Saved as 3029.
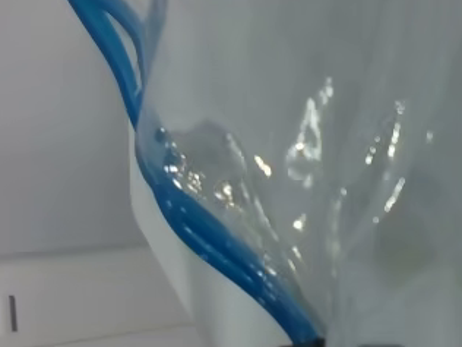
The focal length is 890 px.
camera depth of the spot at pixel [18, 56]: 0.90 m.
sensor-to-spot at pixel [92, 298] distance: 1.25 m.
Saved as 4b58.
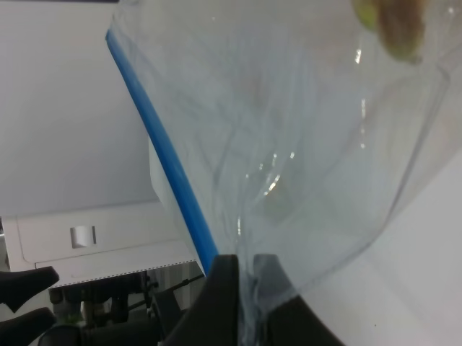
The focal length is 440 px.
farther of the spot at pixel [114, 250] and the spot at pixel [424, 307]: The spot at pixel [114, 250].
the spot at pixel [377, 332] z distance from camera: 0.25 m.
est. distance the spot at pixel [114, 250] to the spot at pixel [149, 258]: 0.11 m.
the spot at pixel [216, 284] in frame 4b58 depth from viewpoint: 0.09 m.
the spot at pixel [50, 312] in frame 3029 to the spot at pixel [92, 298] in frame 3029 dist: 0.06 m.
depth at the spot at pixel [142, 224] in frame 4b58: 1.25 m.
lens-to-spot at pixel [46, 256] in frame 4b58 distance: 1.24 m.
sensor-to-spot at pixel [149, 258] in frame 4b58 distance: 1.33 m.
